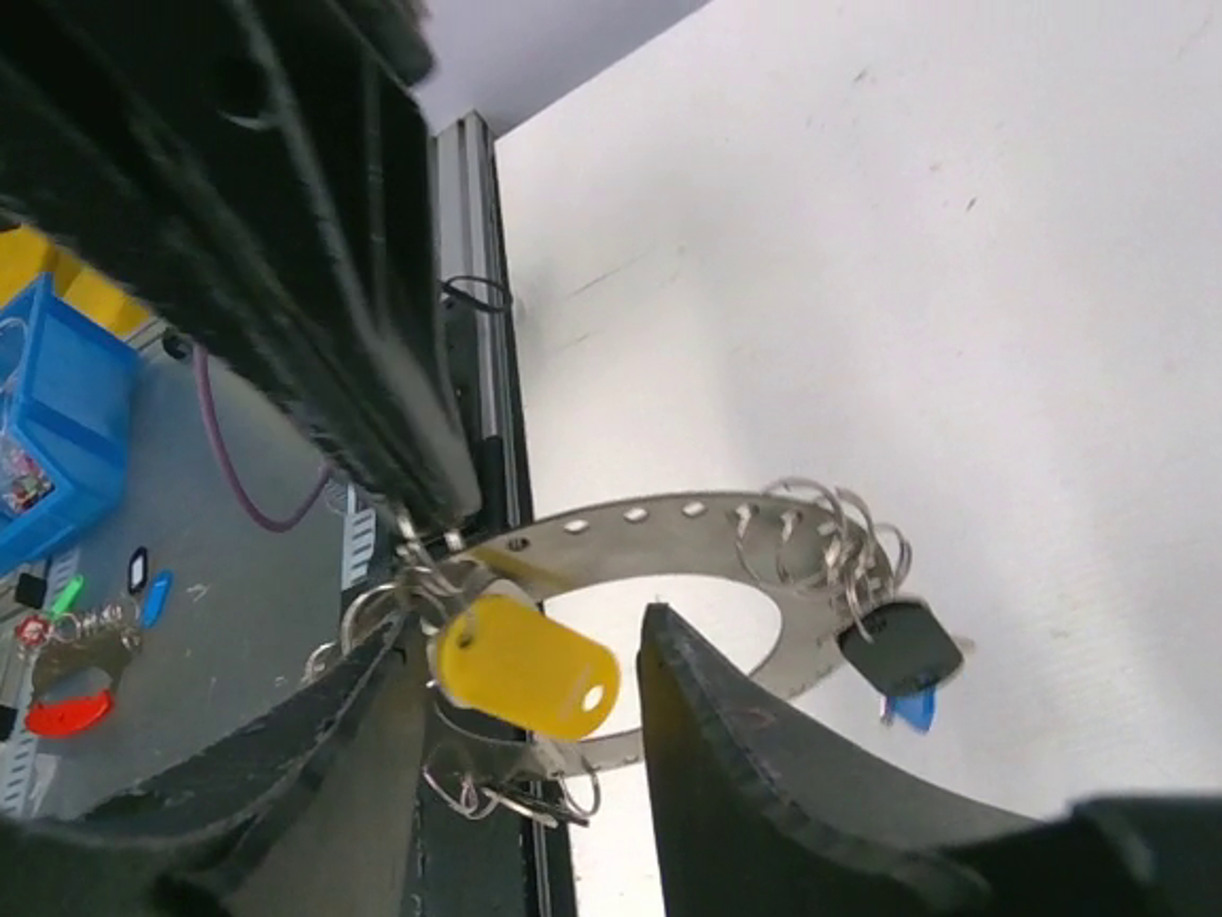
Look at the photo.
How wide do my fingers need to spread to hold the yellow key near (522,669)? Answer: 0.022 m.
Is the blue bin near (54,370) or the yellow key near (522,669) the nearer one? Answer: The yellow key.
